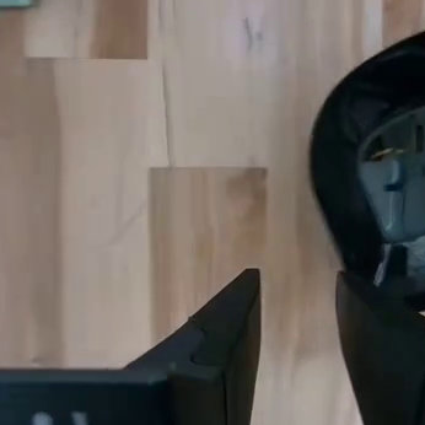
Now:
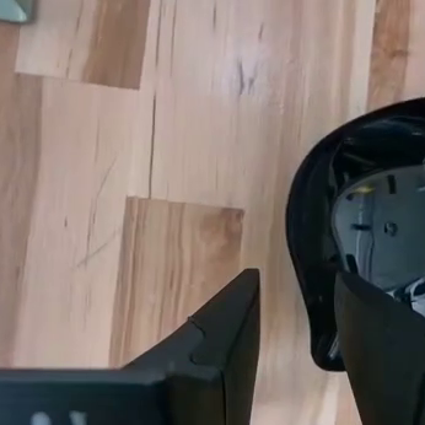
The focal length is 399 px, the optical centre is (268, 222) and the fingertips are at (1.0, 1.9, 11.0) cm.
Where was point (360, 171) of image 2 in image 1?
[381, 115]
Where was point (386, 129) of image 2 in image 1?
[403, 65]
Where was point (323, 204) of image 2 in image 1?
[346, 156]
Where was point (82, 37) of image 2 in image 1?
[86, 13]
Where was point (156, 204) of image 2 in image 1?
[178, 172]
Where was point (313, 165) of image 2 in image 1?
[332, 111]
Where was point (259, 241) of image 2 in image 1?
[286, 197]
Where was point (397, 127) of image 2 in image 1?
[415, 61]
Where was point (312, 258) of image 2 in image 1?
[340, 212]
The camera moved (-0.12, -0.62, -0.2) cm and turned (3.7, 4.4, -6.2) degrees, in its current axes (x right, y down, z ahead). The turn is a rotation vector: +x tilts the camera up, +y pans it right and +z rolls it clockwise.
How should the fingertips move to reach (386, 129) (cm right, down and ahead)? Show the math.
In image 1: (403, 65)
Lens distortion: small
Without the rotation = (403, 65) rotated by (-3.7, -4.4, 6.2) degrees = (381, 110)
Shift in y = 110 - 129 = -19 px
Pixels from centre = 110 - 222 = -112 px
Depth = (focal length * move down - pixels from centre * move ahead) / shift = (399 * (-0.62) - (-112) * (-0.2)) / (-19) = (-247.38 - 22.4) / (-19) = -269.78 / (-19) = 14.2 cm
Right of the camera = (x - centre x) * depth / focal length = (386 - 268) * 14.2 / 399 = 4.2 cm
Down from the camera = (y - centre y) * depth / focal length = (129 - 222) * 14.2 / 399 = -3.3 cm
From the fingertips = (right, down, depth) - fingertips = (4.2, -3.3, 14.2) - (1.0, 1.9, 11.0) = (3.2, -5.2, 3.2) cm
Between the fingers? no
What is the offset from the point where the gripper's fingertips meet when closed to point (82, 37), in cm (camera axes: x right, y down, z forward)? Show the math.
In image 1: (86, 13)
Lens distortion: small
Without the rotation = (86, 13) rotated by (-3.7, -4.4, 6.2) degrees = (77, 18)
Shift in y = 18 - 37 = -19 px
Pixels from centre = 18 - 222 = -204 px
Depth = (focal length * move down - pixels from centre * move ahead) / shift = (399 * (-0.62) - (-204) * (-0.2)) / (-19) = (-247.38 - 40.8) / (-19) = -288.18 / (-19) = 15.2 cm
Right of the camera = (x - centre x) * depth / focal length = (82 - 268) * 15.2 / 399 = -7.1 cm
Down from the camera = (y - centre y) * depth / focal length = (37 - 222) * 15.2 / 399 = -7.0 cm
From the fingertips = (right, down, depth) - fingertips = (-7.1, -7.0, 15.2) - (1.0, 1.9, 11.0) = (-8.1, -8.9, 4.2) cm
Between the fingers? no
